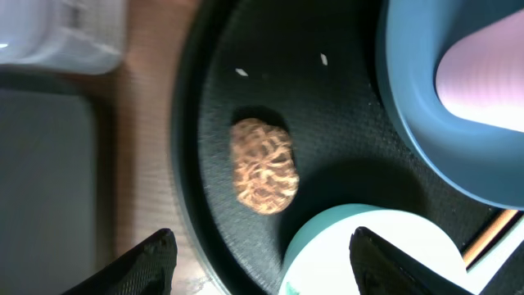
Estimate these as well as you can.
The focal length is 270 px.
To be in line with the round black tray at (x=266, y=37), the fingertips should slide 0.2 cm right.
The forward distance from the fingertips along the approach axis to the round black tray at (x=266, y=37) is 11.8 cm.
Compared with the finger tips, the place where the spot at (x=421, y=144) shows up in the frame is higher.
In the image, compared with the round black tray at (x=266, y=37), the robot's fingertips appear lower.
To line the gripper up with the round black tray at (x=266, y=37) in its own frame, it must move 6.1 cm up.
